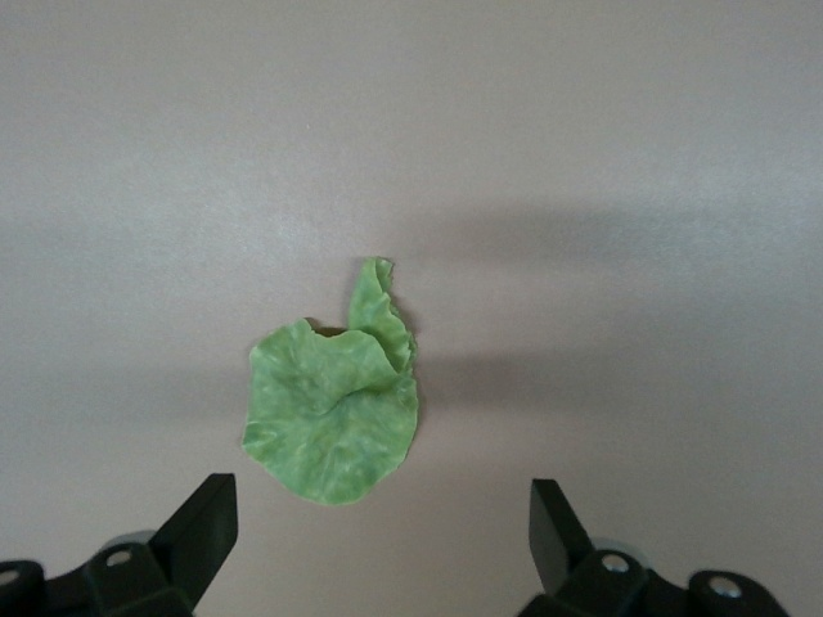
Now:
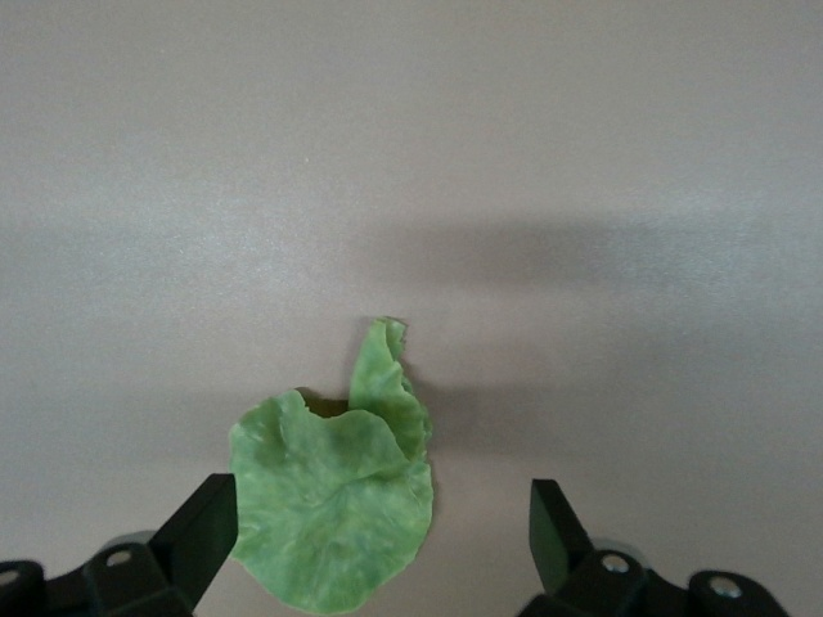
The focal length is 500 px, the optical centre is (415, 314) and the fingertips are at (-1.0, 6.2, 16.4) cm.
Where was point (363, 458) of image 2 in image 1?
[359, 371]
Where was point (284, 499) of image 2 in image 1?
[296, 409]
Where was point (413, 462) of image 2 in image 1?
[401, 376]
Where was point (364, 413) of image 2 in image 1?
[359, 333]
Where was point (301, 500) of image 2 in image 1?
[310, 410]
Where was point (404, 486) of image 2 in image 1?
[394, 396]
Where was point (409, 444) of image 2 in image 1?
[397, 360]
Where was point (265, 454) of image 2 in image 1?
[279, 371]
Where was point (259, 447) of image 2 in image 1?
[274, 366]
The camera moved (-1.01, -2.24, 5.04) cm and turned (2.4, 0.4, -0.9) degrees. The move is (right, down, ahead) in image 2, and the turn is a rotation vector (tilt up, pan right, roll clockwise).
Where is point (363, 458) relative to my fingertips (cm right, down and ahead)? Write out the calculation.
In image 1: (359, 371)
Lens distortion: small
With the camera's turn undone = (359, 371) rotated by (-2.4, -0.4, 0.9) degrees = (354, 391)
Shift in y = 391 - 458 = -67 px
Pixels from centre = 391 - 314 = 77 px
Depth = (focal length * move down - pixels from centre * move ahead) / shift = (500 * (-2.24) - 77 * 5.04) / (-67) = (-1120 - 388.08) / (-67) = -1508.08 / (-67) = 22.5 cm
Right of the camera = (x - centre x) * depth / focal length = (363 - 415) * 22.5 / 500 = -2.3 cm
Down from the camera = (y - centre y) * depth / focal length = (458 - 314) * 22.5 / 500 = 6.5 cm
From the fingertips = (right, down, depth) - fingertips = (-2.3, 6.5, 22.5) - (-1.0, 6.2, 16.4) = (-1.3, 0.3, 6.1) cm
Between the fingers? no
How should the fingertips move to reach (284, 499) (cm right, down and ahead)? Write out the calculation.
In image 1: (296, 409)
Lens distortion: small
With the camera's turn undone = (296, 409) rotated by (-2.4, -0.4, 0.9) degrees = (290, 429)
Shift in y = 429 - 499 = -70 px
Pixels from centre = 429 - 314 = 115 px
Depth = (focal length * move down - pixels from centre * move ahead) / shift = (500 * (-2.24) - 115 * 5.04) / (-70) = (-1120 - 579.6) / (-70) = -1699.6 / (-70) = 24.3 cm
Right of the camera = (x - centre x) * depth / focal length = (284 - 415) * 24.3 / 500 = -6.4 cm
Down from the camera = (y - centre y) * depth / focal length = (499 - 314) * 24.3 / 500 = 9.0 cm
From the fingertips = (right, down, depth) - fingertips = (-6.4, 9.0, 24.3) - (-1.0, 6.2, 16.4) = (-5.4, 2.8, 7.9) cm
Between the fingers? no
